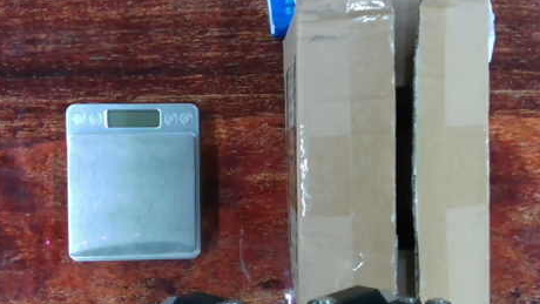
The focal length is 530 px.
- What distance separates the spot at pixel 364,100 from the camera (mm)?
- It's 289 mm away.
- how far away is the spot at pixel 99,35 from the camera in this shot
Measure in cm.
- Roughly 44.6 cm from the viewpoint.
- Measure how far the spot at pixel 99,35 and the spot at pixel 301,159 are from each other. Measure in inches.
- They're about 9.4 in apart.
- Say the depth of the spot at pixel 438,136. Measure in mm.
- It's about 285 mm away.
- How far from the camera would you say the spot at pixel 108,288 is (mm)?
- 447 mm from the camera.
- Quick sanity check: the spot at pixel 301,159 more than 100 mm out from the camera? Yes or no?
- yes
